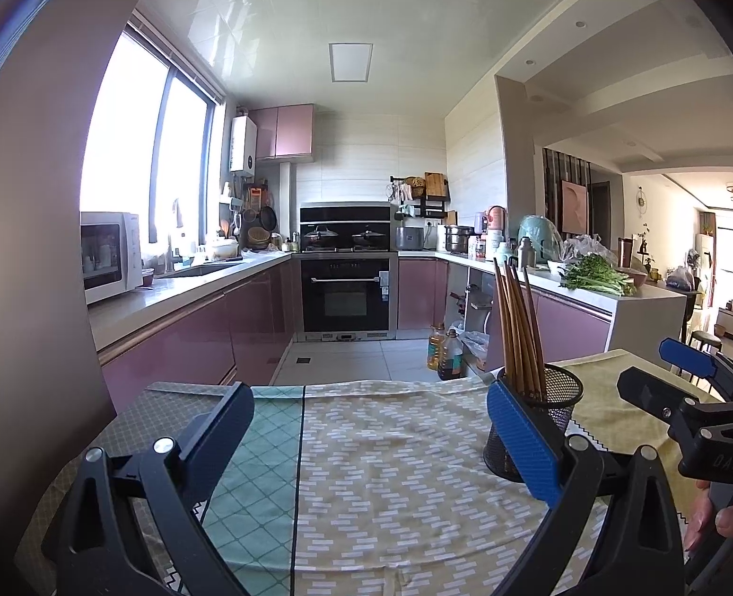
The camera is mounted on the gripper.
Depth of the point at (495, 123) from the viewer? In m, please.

1.70 m

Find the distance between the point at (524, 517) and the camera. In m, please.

0.17 m

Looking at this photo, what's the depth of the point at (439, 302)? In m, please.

2.50 m

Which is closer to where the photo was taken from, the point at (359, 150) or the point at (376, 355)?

The point at (376, 355)

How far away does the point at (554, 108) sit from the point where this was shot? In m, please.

1.97 m

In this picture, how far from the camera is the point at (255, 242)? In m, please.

2.64 m

